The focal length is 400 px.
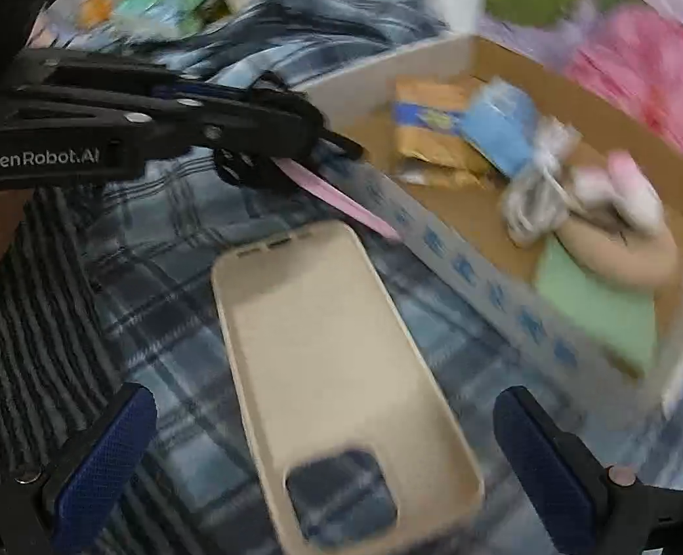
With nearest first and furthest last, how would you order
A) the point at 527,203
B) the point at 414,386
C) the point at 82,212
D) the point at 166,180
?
the point at 414,386 < the point at 527,203 < the point at 82,212 < the point at 166,180

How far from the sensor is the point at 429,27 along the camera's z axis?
304 mm

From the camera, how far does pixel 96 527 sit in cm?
6.4

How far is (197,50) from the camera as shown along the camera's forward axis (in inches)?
12.20

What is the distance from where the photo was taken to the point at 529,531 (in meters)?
0.11

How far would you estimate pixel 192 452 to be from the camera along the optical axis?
5.41 inches

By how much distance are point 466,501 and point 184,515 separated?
10.0cm

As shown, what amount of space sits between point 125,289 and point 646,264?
25.8 centimetres

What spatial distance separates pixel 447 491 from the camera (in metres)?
0.13

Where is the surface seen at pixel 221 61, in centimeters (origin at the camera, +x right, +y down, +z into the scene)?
(-10.8, -19.9, 32.1)

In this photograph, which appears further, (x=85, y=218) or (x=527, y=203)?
(x=85, y=218)

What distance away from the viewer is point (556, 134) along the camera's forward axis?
0.21 m

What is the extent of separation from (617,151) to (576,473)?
0.815ft

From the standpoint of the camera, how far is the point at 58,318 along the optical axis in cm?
15.4

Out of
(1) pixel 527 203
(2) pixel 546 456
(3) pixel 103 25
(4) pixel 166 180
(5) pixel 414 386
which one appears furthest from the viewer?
(3) pixel 103 25

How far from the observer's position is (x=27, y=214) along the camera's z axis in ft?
0.58

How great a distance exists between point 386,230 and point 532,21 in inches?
10.32

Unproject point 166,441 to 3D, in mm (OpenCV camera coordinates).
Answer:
(-68, 65, 139)

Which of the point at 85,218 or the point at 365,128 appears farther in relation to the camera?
the point at 365,128

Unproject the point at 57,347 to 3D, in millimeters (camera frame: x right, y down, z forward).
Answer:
(-126, 32, 146)

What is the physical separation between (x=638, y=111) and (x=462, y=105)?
0.15 meters

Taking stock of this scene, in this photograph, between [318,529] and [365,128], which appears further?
[365,128]

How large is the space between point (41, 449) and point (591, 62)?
1.393ft
